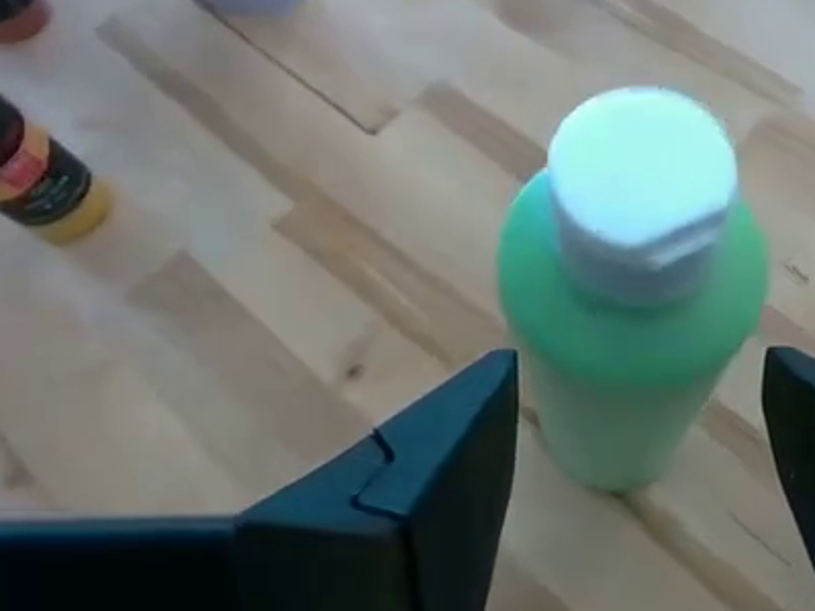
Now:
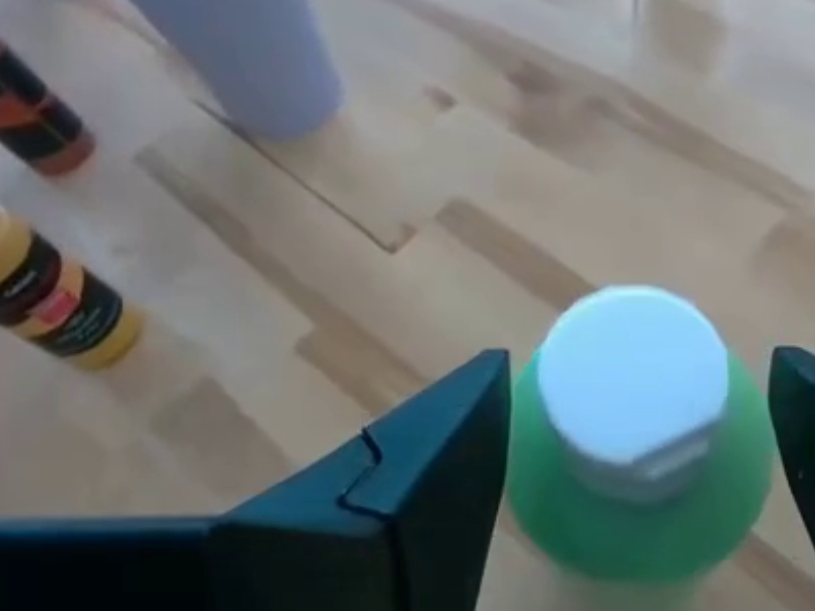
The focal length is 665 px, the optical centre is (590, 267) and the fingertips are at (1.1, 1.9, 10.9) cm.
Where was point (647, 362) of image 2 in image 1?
[654, 158]
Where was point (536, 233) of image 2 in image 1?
[521, 119]
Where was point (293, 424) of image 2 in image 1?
[273, 299]
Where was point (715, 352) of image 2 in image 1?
[721, 154]
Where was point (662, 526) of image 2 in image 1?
[659, 333]
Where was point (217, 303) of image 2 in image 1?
[190, 179]
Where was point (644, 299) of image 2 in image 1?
[650, 102]
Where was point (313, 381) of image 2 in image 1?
[292, 257]
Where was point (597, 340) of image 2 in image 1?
[605, 140]
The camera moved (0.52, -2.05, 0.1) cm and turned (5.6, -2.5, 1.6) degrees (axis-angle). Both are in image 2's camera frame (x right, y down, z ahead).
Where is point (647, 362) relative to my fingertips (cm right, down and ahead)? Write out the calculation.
In image 1: (654, 158)
Lens distortion: small
With the camera's turn undone = (654, 158) rotated by (-5.6, 2.5, -1.6) degrees = (680, 221)
Shift in y = 221 - 362 = -141 px
Pixels from centre = 221 - 267 = -46 px
Depth = (focal length * move down - pixels from centre * move ahead) / shift = (665 * (-2.05) - (-46) * 0.1) / (-141) = (-1363.25 - (-4.6)) / (-141) = -1358.65 / (-141) = 9.6 cm
Right of the camera = (x - centre x) * depth / focal length = (647 - 590) * 9.6 / 665 = 0.8 cm
Down from the camera = (y - centre y) * depth / focal length = (362 - 267) * 9.6 / 665 = 1.4 cm
Offset = (right, down, depth) - fingertips = (0.8, 1.4, 9.6) - (1.1, 1.9, 10.9) = (-0.3, -0.5, -1.3) cm
Between the fingers? yes
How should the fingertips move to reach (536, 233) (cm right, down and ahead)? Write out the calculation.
In image 1: (521, 119)
Lens distortion: small
With the camera's turn undone = (521, 119) rotated by (-5.6, 2.5, -1.6) degrees = (548, 188)
Shift in y = 188 - 233 = -45 px
Pixels from centre = 188 - 267 = -79 px
Depth = (focal length * move down - pixels from centre * move ahead) / shift = (665 * (-2.05) - (-79) * 0.1) / (-45) = (-1363.25 - (-7.9)) / (-45) = -1355.35 / (-45) = 30.1 cm
Right of the camera = (x - centre x) * depth / focal length = (536 - 590) * 30.1 / 665 = -2.4 cm
Down from the camera = (y - centre y) * depth / focal length = (233 - 267) * 30.1 / 665 = -1.5 cm
Offset = (right, down, depth) - fingertips = (-2.4, -1.5, 30.1) - (1.1, 1.9, 10.9) = (-3.5, -3.4, 19.2) cm
Between the fingers? no
